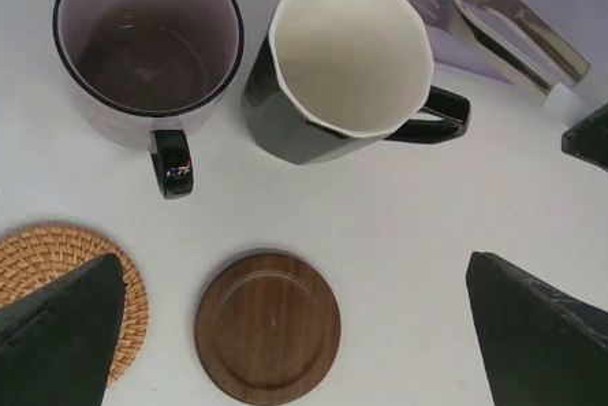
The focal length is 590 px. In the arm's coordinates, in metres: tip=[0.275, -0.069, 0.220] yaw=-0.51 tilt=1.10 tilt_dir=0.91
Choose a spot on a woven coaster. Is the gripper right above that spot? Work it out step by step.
Woven coaster: pixel (28, 269)
Spot straight below the gripper: (196, 293)
Error right in the image ~ -0.093 m
Error up in the image ~ 0.011 m
Image right, in the arm's axes = (cos(yaw), sin(yaw)) = (cos(-0.51), sin(-0.51)) = (0.873, -0.488)
Image up, in the arm's axes = (-sin(yaw), cos(yaw)) = (0.488, 0.873)
Move = error right * image right + error up * image up = -0.093 * (0.873, -0.488) + 0.011 * (0.488, 0.873) = (-0.076, 0.055) m
Goal = tip + move = (0.275, -0.069) + (-0.076, 0.055) = (0.199, -0.014) m
Length of the move = sqrt((-0.076)**2 + 0.055**2) = 0.094 m
Lined up (within 0.02 m)? 0.094 >= 0.02, so no
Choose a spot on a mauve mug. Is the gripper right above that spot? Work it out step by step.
Mauve mug: pixel (149, 44)
Spot straight below the gripper: (196, 293)
Error right in the image ~ -0.035 m
Error up in the image ~ 0.148 m
Image right, in the arm's axes = (cos(yaw), sin(yaw)) = (cos(-0.51), sin(-0.51)) = (0.873, -0.488)
Image up, in the arm's axes = (-sin(yaw), cos(yaw)) = (0.488, 0.873)
Move = error right * image right + error up * image up = -0.035 * (0.873, -0.488) + 0.148 * (0.488, 0.873) = (0.042, 0.146) m
Goal = tip + move = (0.275, -0.069) + (0.042, 0.146) = (0.317, 0.077) m
Length of the move = sqrt(0.042**2 + 0.146**2) = 0.152 m
Lined up (within 0.02 m)? 0.152 >= 0.02, so no
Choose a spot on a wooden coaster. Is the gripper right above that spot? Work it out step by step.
Wooden coaster: pixel (268, 327)
Spot straight below the gripper: (196, 293)
Error right in the image ~ 0.043 m
Error up in the image ~ -0.021 m
Image right, in the arm's axes = (cos(yaw), sin(yaw)) = (cos(-0.51), sin(-0.51)) = (0.873, -0.488)
Image up, in the arm's axes = (-sin(yaw), cos(yaw)) = (0.488, 0.873)
Move = error right * image right + error up * image up = 0.043 * (0.873, -0.488) + (-0.021) * (0.488, 0.873) = (0.027, -0.039) m
Goal = tip + move = (0.275, -0.069) + (0.027, -0.039) = (0.302, -0.108) m
Length of the move = sqrt(0.027**2 + (-0.039)**2) = 0.047 m
Lined up (within 0.02 m)? 0.047 >= 0.02, so no
